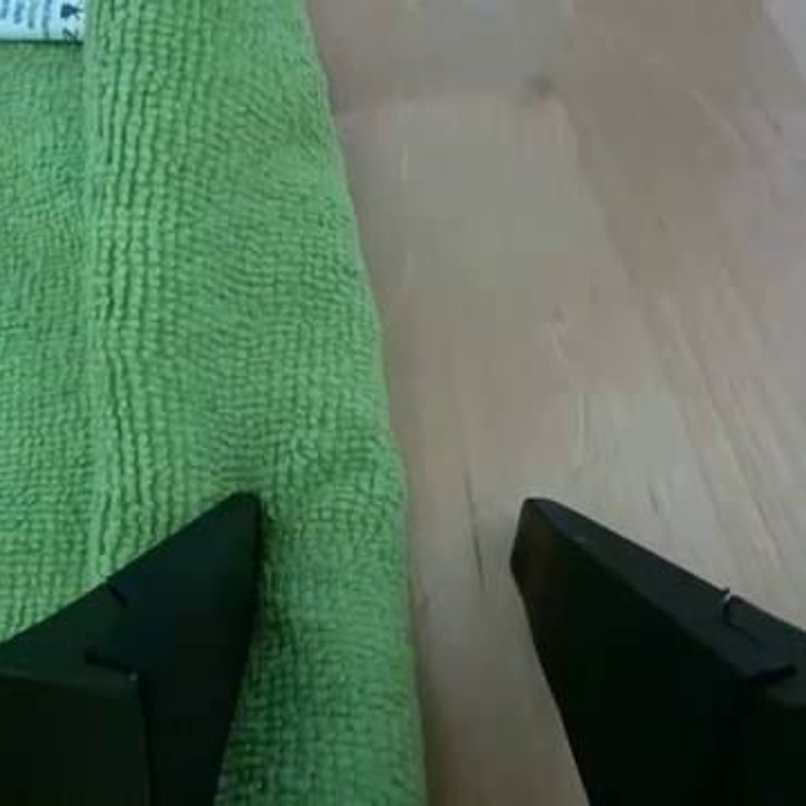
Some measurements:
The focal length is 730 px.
[request] hand lined up w/ the green towel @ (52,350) to within 3.5 cm?
[reply] No.
